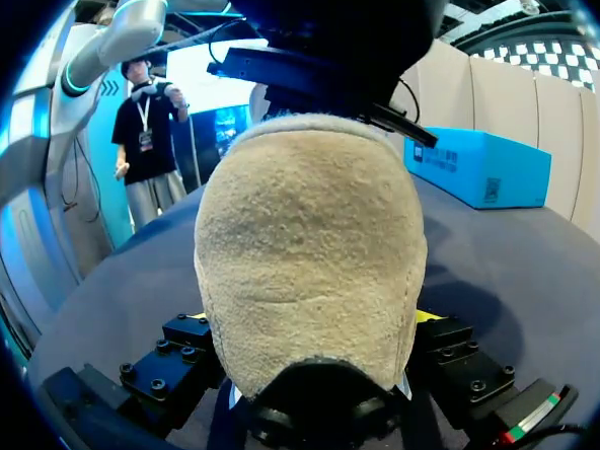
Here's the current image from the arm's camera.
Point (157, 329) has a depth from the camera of 0.13 meters.
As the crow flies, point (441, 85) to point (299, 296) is 2.12 meters.
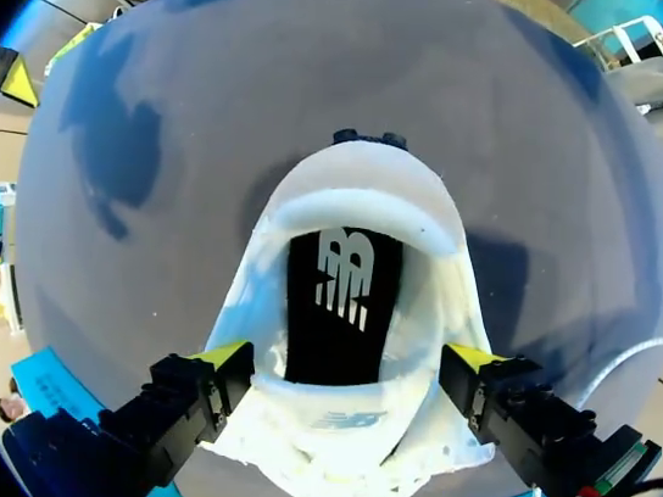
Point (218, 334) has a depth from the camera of 0.09 meters.
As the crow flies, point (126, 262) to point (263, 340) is 0.20 meters.
